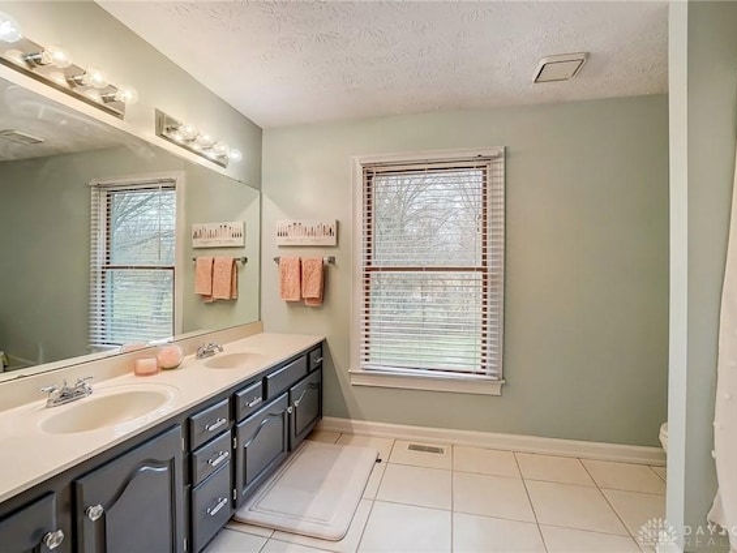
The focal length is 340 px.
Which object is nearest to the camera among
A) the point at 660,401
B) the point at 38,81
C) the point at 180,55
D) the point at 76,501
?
the point at 76,501

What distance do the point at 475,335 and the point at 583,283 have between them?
2.60ft

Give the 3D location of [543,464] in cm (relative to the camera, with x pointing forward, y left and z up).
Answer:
(223, -115, -124)

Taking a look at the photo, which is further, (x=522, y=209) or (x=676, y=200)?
(x=522, y=209)

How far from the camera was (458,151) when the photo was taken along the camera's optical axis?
2405mm

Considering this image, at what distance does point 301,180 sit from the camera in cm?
270

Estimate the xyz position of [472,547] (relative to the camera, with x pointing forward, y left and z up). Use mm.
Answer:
(1553, -478, -1241)

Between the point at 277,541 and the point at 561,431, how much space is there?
1.93m

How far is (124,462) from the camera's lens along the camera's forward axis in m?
1.06

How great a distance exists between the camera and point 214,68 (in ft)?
6.48

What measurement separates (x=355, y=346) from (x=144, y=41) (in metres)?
2.23

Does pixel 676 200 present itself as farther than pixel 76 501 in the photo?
Yes

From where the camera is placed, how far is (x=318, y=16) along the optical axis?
157 centimetres

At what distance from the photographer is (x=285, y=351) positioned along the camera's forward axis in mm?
2186

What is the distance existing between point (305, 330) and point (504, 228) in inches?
66.0

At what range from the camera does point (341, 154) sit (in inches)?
103

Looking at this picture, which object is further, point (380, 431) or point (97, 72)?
point (380, 431)

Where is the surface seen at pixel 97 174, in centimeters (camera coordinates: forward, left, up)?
(157, 127, 48)

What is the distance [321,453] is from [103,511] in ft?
4.89

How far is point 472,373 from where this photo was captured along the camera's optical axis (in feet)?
7.97

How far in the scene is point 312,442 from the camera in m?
2.46

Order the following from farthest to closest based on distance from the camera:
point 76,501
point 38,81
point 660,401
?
point 660,401 → point 38,81 → point 76,501

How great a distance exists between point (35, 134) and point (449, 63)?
200 cm
